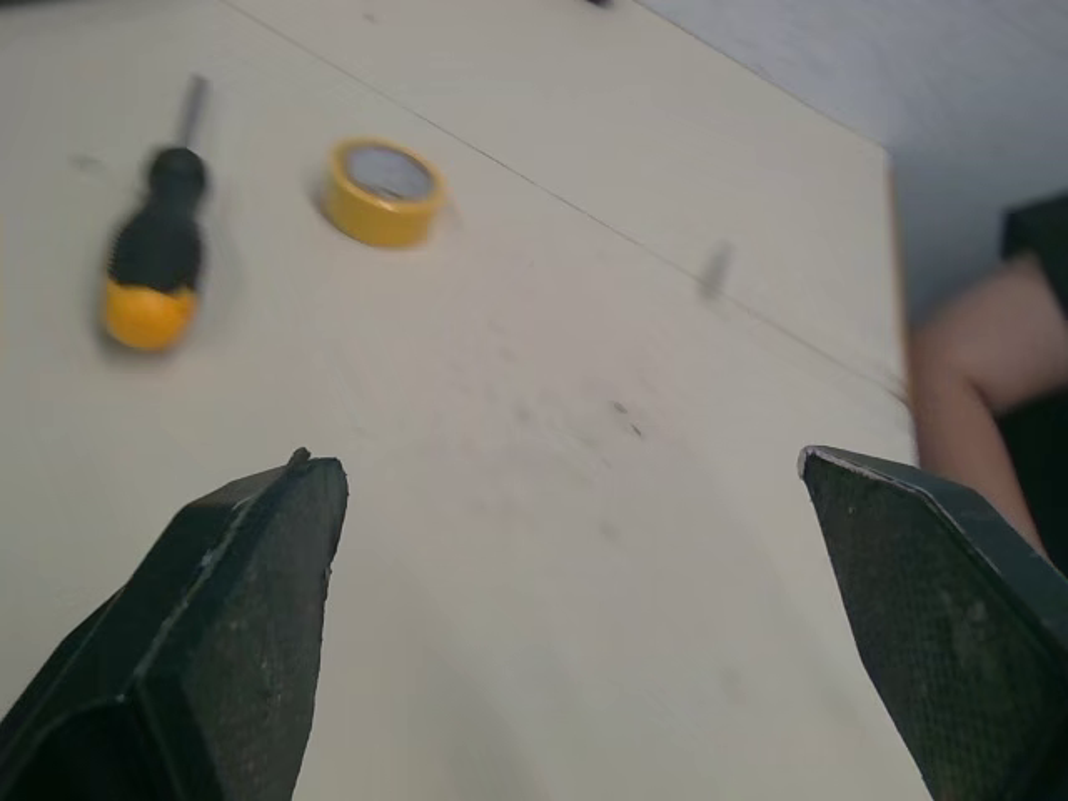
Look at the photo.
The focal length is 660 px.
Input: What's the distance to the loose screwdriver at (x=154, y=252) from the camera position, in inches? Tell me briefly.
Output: The loose screwdriver at (x=154, y=252) lies at roughly 7.6 in from the camera.
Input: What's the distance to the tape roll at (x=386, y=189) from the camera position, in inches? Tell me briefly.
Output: The tape roll at (x=386, y=189) lies at roughly 10.4 in from the camera.
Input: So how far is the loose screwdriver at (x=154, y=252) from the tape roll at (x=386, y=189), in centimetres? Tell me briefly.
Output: The loose screwdriver at (x=154, y=252) and the tape roll at (x=386, y=189) are 9.8 cm apart.
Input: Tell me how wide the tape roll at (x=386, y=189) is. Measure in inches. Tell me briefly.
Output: The tape roll at (x=386, y=189) has a width of 1.7 in.
